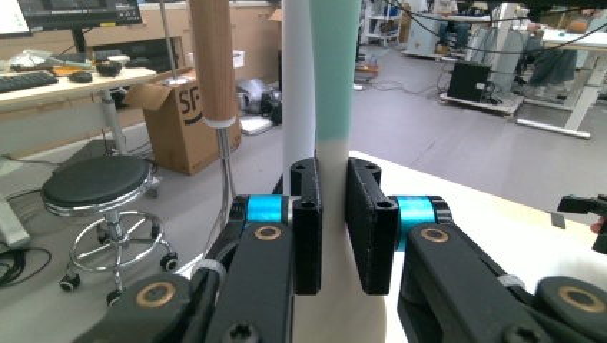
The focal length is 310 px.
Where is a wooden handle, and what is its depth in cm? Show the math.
Position in the image: (219, 75)
Edges: (194, 65), (231, 61)
Size in the image = sqrt((231 - 194)**2 + (65 - 61)**2) = 37 px
Actual size ~ 1.7 cm
Distance from the camera = focal length * actual size / size in the image = 310 * 1.7 / 37 = 14.2 cm
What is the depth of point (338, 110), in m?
0.090
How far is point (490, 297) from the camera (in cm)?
5.3
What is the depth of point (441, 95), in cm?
314.3
